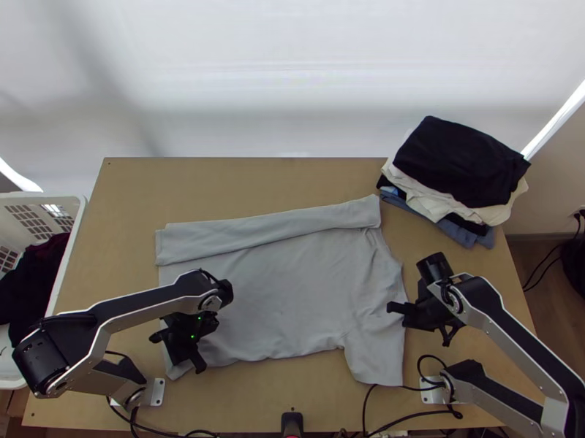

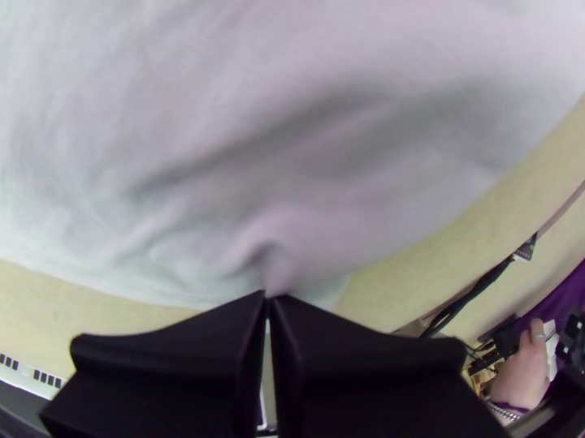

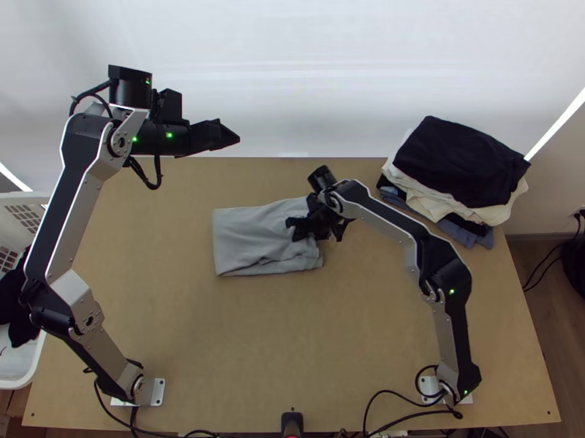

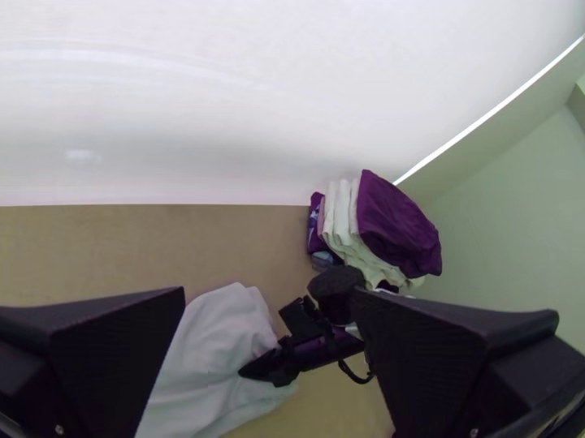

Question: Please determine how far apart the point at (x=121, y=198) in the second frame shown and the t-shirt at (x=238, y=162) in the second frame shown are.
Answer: Approximately 3.7 centimeters.

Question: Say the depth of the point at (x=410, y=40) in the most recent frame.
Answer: Approximately 40.1 centimeters.

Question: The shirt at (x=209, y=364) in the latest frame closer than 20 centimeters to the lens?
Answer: No.

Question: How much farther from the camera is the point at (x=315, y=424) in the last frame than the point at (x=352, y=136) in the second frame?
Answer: 35.2 centimeters.

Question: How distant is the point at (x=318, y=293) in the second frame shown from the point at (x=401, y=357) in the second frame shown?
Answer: Approximately 8.8 centimeters.

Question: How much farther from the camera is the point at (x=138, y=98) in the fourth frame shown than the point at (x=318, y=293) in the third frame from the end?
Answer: 20.2 centimeters.

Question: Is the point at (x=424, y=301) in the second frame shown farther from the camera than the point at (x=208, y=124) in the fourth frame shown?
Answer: No.

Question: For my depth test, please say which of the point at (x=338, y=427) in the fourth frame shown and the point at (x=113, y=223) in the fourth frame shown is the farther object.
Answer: The point at (x=338, y=427) in the fourth frame shown.

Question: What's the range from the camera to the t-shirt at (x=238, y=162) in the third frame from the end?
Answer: Approximately 7.2 centimeters.

